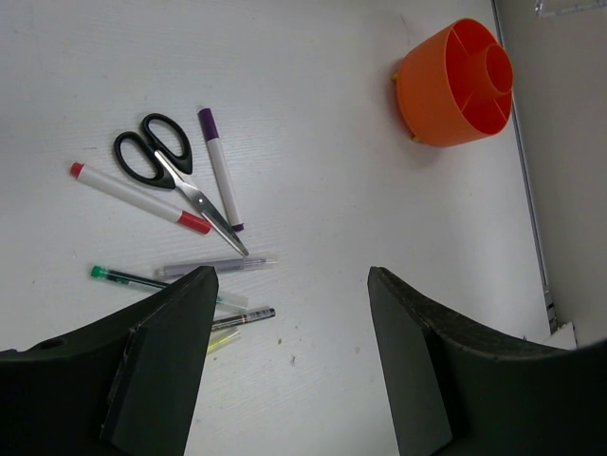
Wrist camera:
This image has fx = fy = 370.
[request] From where this photo was taken, how far away is the yellow stick seen at column 225, row 340?
[reply] 35.5 centimetres
[request] Which is the more distant of the green-tipped pen seen at column 132, row 278 and the grey pen seen at column 232, row 265?
[reply] The grey pen
[request] Please tell me whether the surface at column 538, row 305 or the purple-capped marker seen at column 220, row 174 is farther from the camera.
[reply] The surface at column 538, row 305
[request] Depth reading at the surface at column 81, row 367?
[reply] 6.0 centimetres
[request] Tell me the distance from the camera to the dark pen seen at column 243, row 318.
[reply] 36.4 centimetres
[request] Where along the depth axis is the surface at column 143, row 72, counting from the camera?
[reply] 33.4 centimetres
[request] Distance from the grey pen seen at column 232, row 265 to the yellow stick seen at column 225, row 340?
[reply] 7.2 centimetres
[request] The surface at column 161, row 337 nearer to the lens than the surface at column 538, row 205?
[reply] Yes
